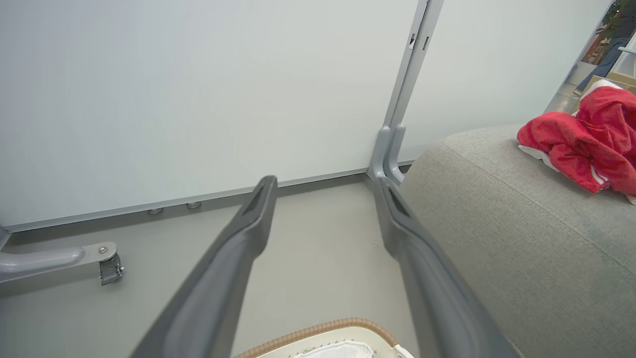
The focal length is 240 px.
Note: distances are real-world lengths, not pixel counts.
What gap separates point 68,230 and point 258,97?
578 mm

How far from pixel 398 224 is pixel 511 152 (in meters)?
0.511

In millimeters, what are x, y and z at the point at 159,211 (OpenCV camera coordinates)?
(-437, 112, 650)

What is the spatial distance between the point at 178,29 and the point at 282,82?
0.720 ft

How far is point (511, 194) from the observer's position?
39.4 cm

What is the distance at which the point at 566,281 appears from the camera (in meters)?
0.320

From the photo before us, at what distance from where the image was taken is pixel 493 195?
411 mm

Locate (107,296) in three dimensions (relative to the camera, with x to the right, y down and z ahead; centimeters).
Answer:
(-42.9, 25.7, 46.5)

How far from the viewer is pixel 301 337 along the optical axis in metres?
0.340

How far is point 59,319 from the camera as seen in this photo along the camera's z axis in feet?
1.360

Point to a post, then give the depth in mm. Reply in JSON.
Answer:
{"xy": [403, 99], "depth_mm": 738}

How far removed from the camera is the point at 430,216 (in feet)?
1.674

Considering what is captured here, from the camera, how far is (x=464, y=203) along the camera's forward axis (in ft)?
1.454

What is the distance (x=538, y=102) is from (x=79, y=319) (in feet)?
5.721

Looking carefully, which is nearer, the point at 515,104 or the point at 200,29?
the point at 200,29

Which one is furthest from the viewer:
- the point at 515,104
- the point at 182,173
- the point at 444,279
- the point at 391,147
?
the point at 515,104

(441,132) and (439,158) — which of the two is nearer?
(439,158)

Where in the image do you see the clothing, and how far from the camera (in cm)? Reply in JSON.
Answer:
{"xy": [582, 144], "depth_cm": 35.8}

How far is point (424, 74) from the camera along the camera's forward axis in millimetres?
718
